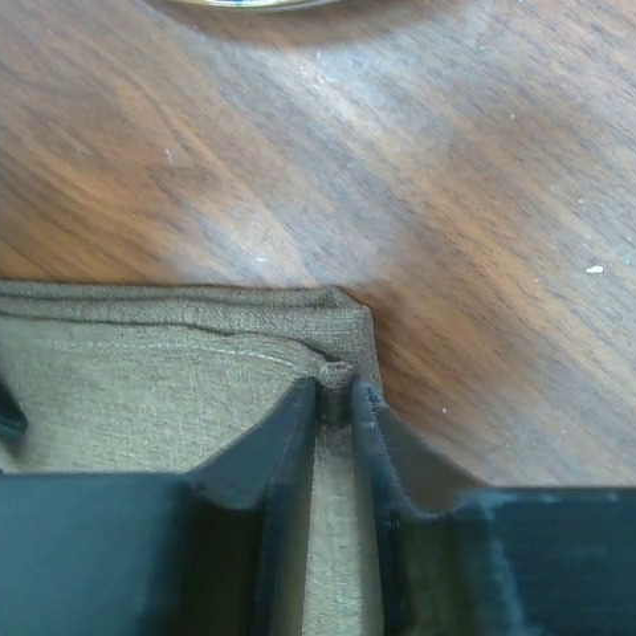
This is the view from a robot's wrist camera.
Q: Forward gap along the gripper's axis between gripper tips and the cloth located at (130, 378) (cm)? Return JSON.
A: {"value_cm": 2.5}
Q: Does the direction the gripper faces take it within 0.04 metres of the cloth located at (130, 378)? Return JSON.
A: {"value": false}
